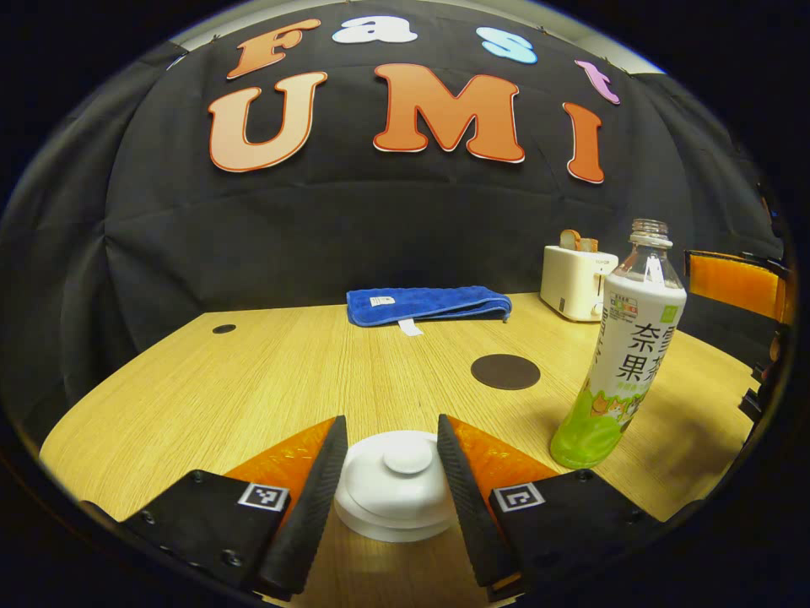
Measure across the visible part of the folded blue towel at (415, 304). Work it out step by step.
Real size: about 35.9 cm
Edges: (347, 308), (509, 300)
Size in the image = sqrt((509 - 347)^2 + (308 - 300)^2) = 162 px
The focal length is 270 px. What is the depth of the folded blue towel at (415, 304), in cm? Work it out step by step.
Distance = focal length * real size / size in the image = 270 * 35.9 / 162 = 59.8 cm
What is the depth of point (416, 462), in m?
0.12
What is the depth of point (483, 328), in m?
0.50
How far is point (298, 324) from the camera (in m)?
0.57
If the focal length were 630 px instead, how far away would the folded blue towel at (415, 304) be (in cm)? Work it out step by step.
Distance = focal length * real size / size in the image = 630 * 35.9 / 162 = 139.6 cm
